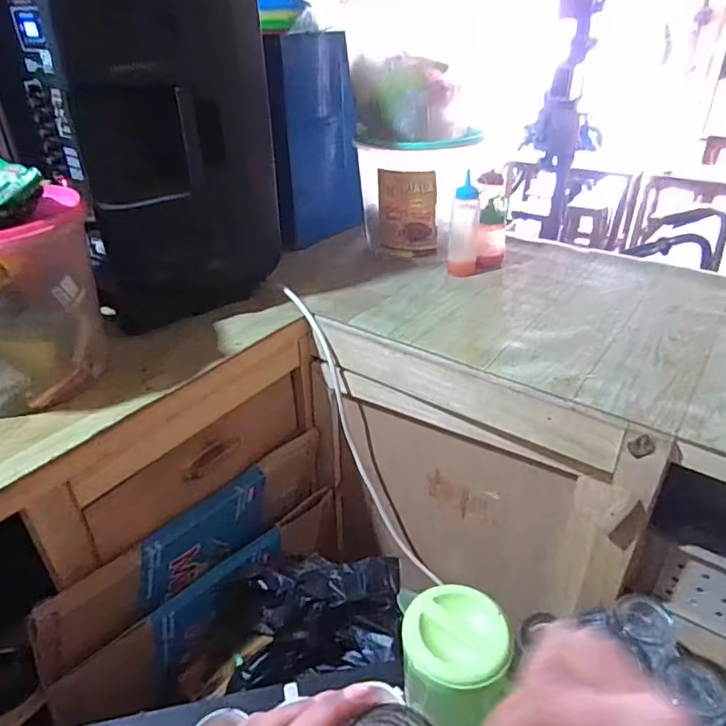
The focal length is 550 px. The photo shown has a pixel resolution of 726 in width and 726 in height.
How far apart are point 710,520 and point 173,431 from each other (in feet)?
2.686

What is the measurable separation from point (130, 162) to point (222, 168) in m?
0.132

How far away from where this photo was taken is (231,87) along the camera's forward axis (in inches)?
31.51

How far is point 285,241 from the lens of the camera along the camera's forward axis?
120.5 cm

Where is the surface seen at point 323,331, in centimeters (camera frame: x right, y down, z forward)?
(-6.7, -5.4, 94.0)

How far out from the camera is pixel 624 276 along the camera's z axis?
106.5 centimetres

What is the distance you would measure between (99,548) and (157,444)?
15.4 cm

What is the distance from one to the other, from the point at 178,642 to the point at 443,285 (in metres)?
0.750

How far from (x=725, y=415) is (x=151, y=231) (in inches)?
32.57

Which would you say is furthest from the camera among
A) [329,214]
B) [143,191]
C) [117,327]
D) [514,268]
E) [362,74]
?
[329,214]

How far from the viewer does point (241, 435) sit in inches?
35.29

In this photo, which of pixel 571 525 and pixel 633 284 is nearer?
pixel 571 525

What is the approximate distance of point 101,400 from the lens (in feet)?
2.557

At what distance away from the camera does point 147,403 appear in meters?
0.733

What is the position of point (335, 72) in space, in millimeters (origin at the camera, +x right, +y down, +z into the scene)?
(-62, -658, 1249)

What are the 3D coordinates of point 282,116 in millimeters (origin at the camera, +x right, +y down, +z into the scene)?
(-158, -485, 1085)

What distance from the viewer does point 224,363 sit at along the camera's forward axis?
82.0 centimetres

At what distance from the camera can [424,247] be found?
111.8 cm

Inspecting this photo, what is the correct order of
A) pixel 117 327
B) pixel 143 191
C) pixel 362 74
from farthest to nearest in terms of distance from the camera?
pixel 362 74
pixel 117 327
pixel 143 191

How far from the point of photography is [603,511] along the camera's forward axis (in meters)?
0.764

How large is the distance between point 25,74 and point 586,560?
107.6 cm

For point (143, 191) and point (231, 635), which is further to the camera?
point (231, 635)
